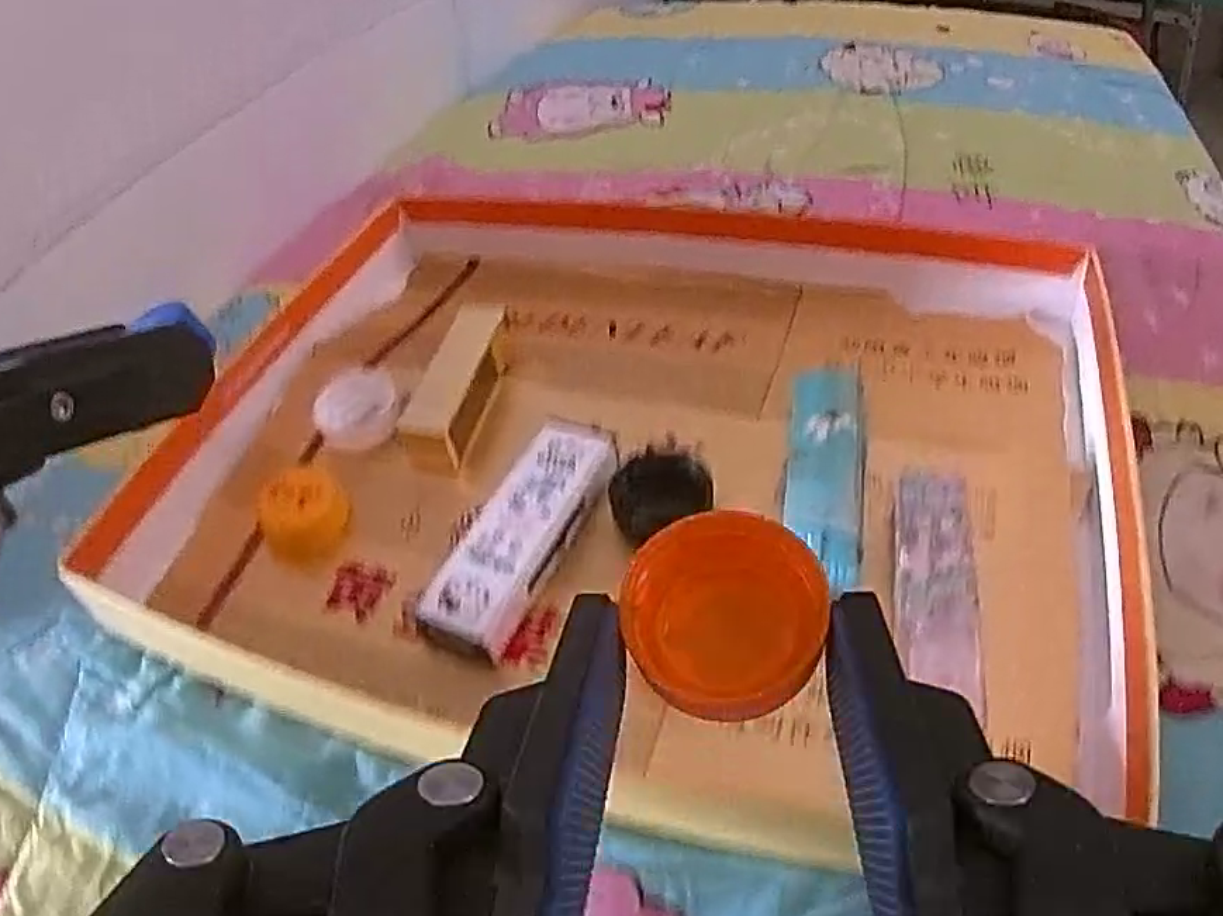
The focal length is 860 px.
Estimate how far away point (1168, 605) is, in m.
0.221
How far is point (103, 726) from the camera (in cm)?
19.6
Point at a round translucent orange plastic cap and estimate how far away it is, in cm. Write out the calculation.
Location: (726, 602)
Edge pixels: (669, 526), (786, 700)
Size in the image = sqrt((786 - 669)^2 + (700 - 526)^2) = 210 px
Actual size ≈ 3.1 cm
Distance from the camera = focal length * actual size / size in the image = 860 * 3.1 / 210 = 12.7 cm
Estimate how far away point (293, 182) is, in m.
0.427
